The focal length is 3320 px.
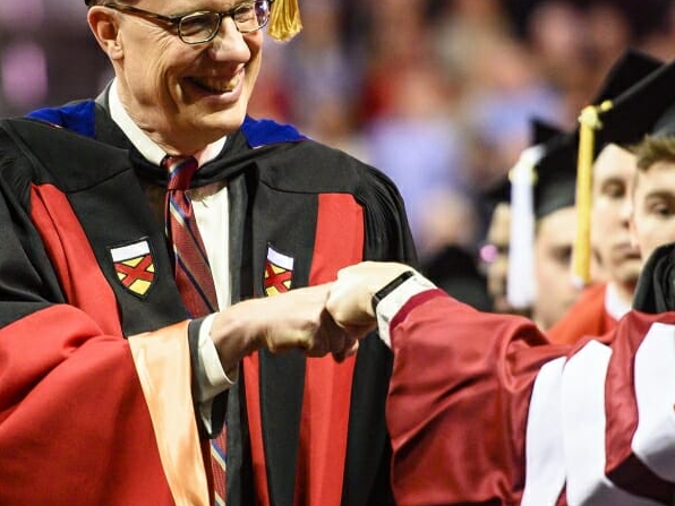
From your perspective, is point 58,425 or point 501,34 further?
point 501,34

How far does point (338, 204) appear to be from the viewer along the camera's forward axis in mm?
6911

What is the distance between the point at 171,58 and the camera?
661 cm

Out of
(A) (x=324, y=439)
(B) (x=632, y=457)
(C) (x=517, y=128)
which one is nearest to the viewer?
(B) (x=632, y=457)

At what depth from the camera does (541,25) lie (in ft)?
71.4

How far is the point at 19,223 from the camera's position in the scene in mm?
6363

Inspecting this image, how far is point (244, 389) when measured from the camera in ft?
21.1

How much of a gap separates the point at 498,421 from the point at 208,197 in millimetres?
1342

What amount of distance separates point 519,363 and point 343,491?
994mm

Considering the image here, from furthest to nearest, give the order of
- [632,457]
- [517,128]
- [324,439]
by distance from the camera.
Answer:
[517,128]
[324,439]
[632,457]

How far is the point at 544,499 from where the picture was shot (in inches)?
216

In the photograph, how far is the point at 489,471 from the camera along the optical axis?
5618 mm

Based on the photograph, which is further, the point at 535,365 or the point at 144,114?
the point at 144,114

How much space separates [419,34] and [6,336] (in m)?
15.8

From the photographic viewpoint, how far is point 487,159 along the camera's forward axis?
20.1m

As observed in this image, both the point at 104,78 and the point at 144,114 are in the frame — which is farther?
the point at 104,78

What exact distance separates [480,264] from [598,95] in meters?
4.31

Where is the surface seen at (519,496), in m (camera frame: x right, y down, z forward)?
(0.30, 0.41, 5.56)

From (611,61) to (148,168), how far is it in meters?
14.9

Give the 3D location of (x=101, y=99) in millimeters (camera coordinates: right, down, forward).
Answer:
(-500, -326, 7033)

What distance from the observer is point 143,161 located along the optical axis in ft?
21.9

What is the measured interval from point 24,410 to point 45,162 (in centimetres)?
80

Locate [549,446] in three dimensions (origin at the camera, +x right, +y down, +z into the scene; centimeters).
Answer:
(35, 32, 550)
